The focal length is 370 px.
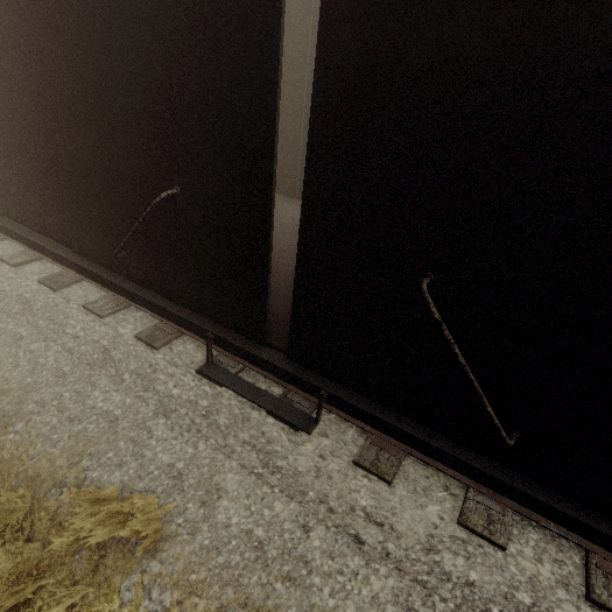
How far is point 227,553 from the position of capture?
293 centimetres

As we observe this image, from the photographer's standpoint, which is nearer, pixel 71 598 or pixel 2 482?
pixel 71 598

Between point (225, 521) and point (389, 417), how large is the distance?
1790mm

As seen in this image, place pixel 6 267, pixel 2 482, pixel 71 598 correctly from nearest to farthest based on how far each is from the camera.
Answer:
pixel 71 598 < pixel 2 482 < pixel 6 267

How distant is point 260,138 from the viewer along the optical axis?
86.5 inches

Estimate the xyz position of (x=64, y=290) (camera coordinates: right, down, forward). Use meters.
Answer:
(-3.46, -0.20, 5.54)

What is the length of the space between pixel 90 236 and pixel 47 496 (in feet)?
7.84

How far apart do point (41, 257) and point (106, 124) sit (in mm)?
4334

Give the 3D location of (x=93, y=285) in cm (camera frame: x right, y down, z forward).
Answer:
(-310, -29, 563)

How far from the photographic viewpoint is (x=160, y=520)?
3113 mm

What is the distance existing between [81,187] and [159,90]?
1.40 meters

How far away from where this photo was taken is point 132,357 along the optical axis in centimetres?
455

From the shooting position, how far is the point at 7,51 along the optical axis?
3.15 m

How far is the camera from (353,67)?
177 centimetres

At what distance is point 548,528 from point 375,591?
1.64m

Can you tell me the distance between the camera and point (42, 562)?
10.2 ft

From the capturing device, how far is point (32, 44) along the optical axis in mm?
2914

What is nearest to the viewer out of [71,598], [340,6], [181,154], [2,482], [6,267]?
[340,6]

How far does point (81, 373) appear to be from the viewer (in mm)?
4416

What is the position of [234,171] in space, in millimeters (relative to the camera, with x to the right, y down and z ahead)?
(-437, -829, 2394)

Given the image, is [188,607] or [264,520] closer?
[188,607]

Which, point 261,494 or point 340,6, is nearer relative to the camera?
point 340,6

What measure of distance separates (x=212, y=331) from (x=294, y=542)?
6.20 feet
